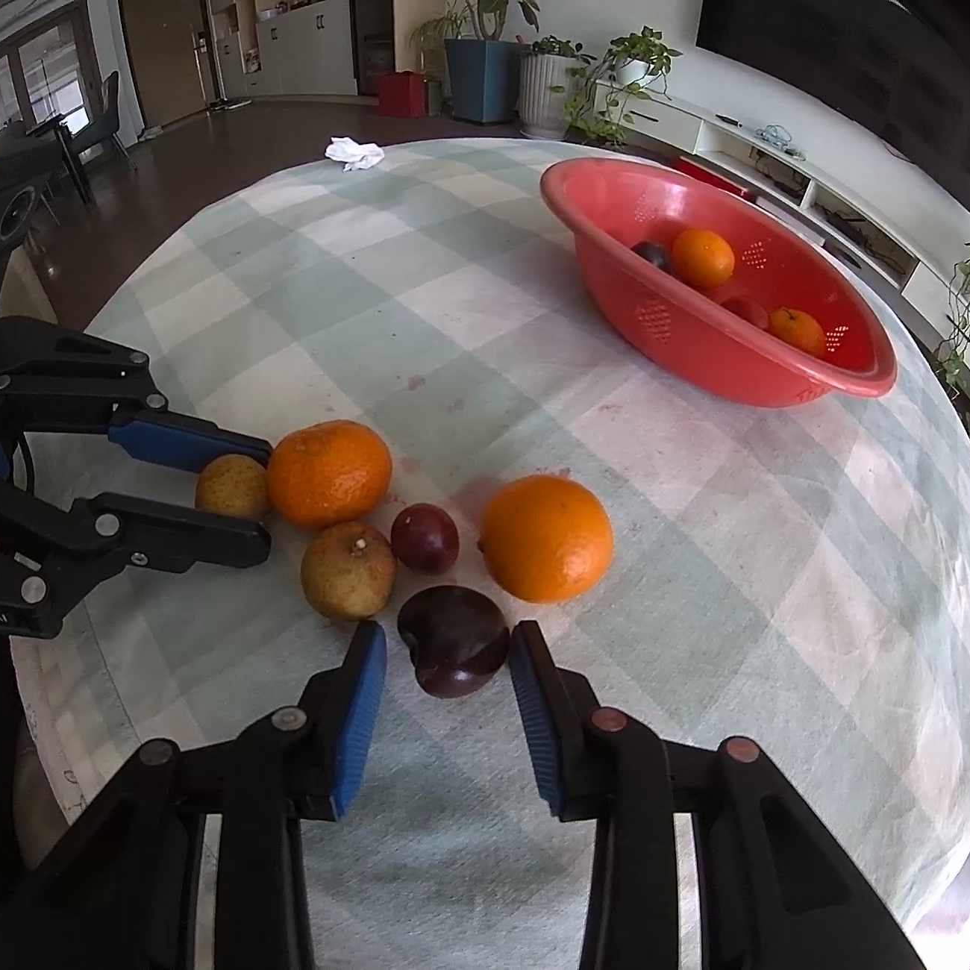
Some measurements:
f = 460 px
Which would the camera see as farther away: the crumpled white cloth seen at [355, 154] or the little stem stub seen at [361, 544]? the crumpled white cloth
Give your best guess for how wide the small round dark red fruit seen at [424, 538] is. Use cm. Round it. 2 cm
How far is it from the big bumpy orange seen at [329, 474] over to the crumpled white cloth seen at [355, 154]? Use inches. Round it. 13 in
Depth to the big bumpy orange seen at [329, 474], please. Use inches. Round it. 5 in
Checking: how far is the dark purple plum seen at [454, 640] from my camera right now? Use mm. 109 mm
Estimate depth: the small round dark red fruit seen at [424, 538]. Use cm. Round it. 13 cm
